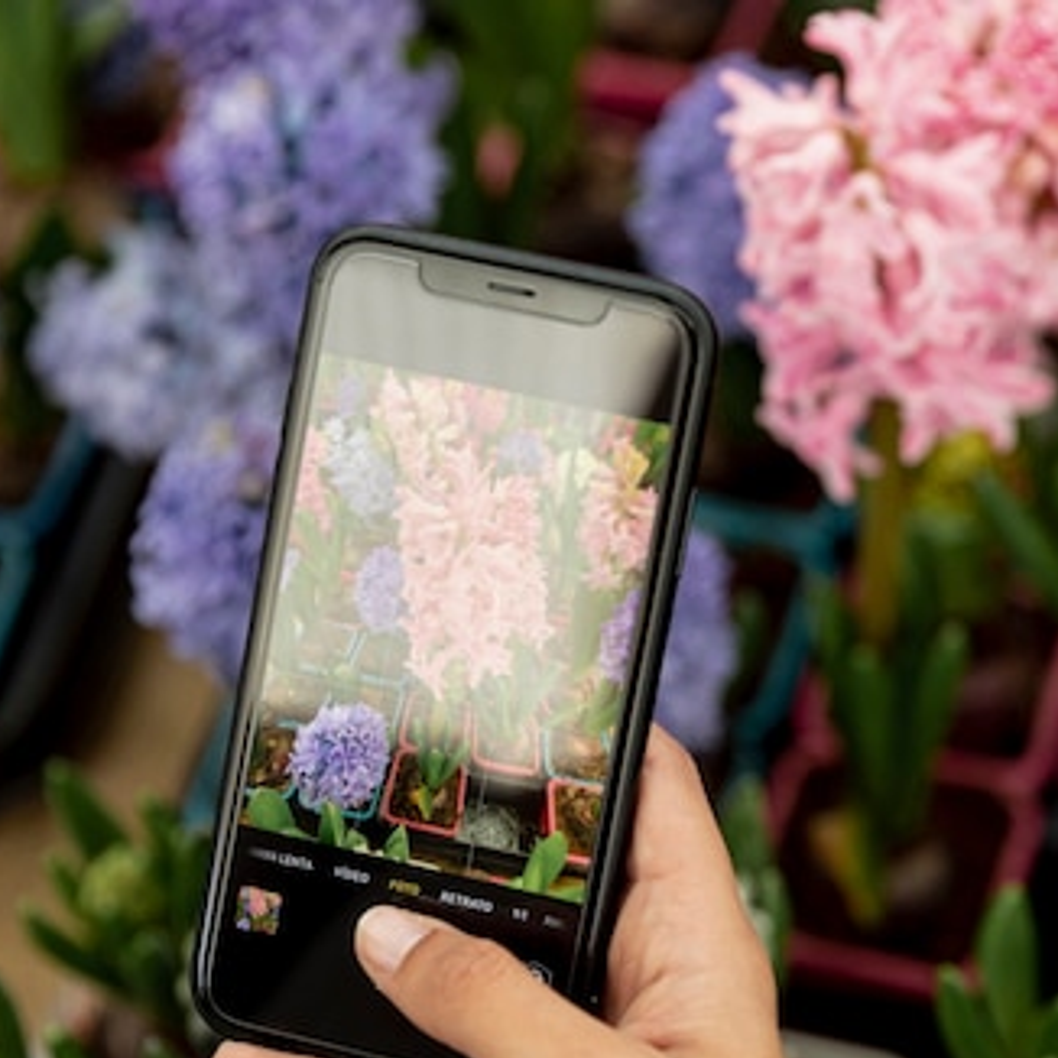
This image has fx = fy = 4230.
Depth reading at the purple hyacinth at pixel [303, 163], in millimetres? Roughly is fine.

1109 mm

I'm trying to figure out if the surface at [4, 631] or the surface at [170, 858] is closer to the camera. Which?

the surface at [170, 858]

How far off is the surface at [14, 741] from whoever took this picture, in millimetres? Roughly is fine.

1263 mm

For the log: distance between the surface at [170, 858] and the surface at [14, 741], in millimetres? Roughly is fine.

229 mm

